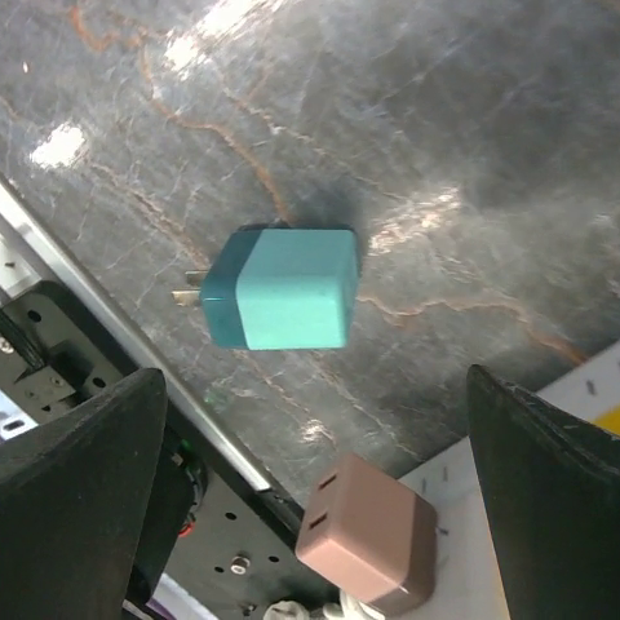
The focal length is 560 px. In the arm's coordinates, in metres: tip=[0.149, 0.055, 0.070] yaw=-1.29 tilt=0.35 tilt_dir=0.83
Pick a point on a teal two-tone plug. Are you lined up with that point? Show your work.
Teal two-tone plug: pixel (275, 291)
Going straight down, the gripper lands at: (329, 327)
Error right in the image: about -0.016 m
Error up in the image: about 0.011 m
Image right, in the arm's axes = (cos(yaw), sin(yaw)) = (cos(-1.29), sin(-1.29)) = (0.277, -0.961)
Image up, in the arm's axes = (-sin(yaw), cos(yaw)) = (0.961, 0.277)
Move = error right * image right + error up * image up = -0.016 * (0.277, -0.961) + 0.011 * (0.961, 0.277) = (0.006, 0.018) m
Goal = tip + move = (0.149, 0.055) + (0.006, 0.018) = (0.155, 0.073) m
Distance to move = sqrt(0.006^2 + 0.018^2) = 0.019 m
Lined up (within 0.02 m)? 0.019 < 0.02, so yes
